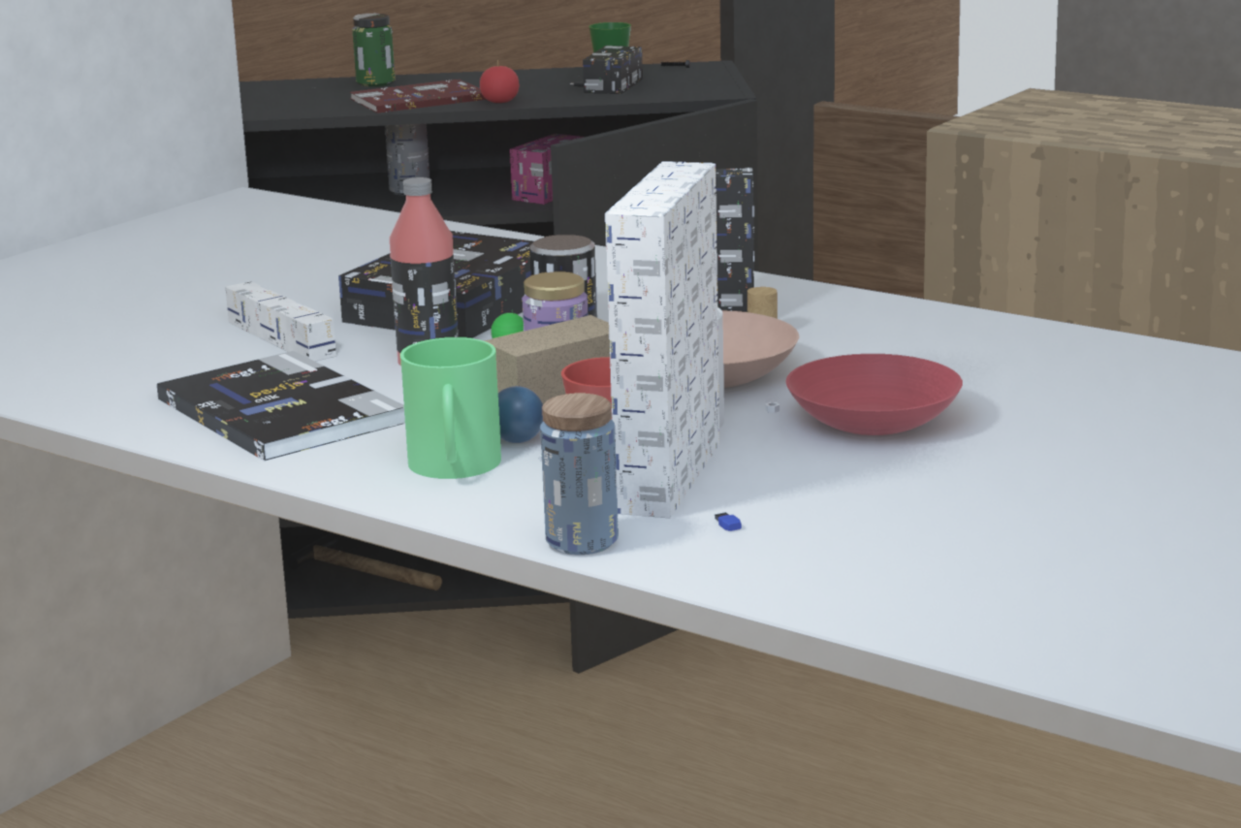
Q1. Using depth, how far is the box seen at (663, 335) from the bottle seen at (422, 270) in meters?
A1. about 0.51 metres

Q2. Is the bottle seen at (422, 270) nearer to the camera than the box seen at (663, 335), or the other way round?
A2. the box

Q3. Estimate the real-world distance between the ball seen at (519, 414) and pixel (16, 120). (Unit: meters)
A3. about 1.07 metres

